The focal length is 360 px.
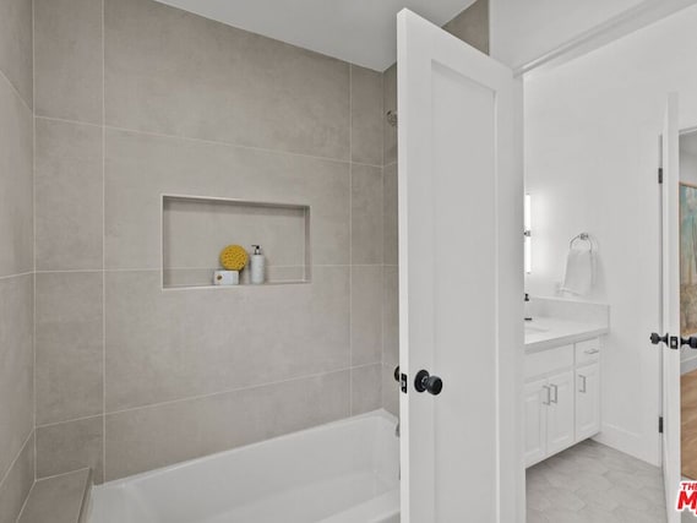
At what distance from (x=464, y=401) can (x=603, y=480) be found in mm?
1671

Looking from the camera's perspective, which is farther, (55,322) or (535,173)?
(535,173)

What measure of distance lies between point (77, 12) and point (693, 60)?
120 inches

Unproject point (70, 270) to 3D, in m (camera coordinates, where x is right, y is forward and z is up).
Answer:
(-1.12, 1.45, -0.03)

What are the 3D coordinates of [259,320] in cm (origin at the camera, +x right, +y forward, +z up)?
(-46, 185, -30)

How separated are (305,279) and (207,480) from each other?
107 centimetres

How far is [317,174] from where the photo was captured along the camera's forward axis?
2.01m

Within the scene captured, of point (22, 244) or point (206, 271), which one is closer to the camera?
point (22, 244)

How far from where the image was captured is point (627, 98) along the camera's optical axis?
2.40 m

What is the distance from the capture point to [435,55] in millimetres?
1133

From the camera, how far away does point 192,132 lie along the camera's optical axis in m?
1.69

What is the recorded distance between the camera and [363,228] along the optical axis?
217 centimetres

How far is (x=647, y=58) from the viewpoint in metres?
2.21

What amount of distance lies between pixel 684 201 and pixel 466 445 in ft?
6.36

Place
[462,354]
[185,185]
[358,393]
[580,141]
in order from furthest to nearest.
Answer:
[580,141] > [358,393] > [185,185] > [462,354]

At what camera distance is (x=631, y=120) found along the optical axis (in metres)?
2.39

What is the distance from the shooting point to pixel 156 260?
1605mm

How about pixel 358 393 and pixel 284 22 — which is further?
pixel 358 393

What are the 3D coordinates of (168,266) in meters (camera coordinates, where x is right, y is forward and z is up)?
(-0.85, 1.71, -0.02)

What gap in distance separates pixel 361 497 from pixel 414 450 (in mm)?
1086

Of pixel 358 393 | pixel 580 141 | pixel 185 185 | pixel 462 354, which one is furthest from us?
pixel 580 141

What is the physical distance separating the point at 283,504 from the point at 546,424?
5.28 feet

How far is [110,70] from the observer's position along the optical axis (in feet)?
5.00
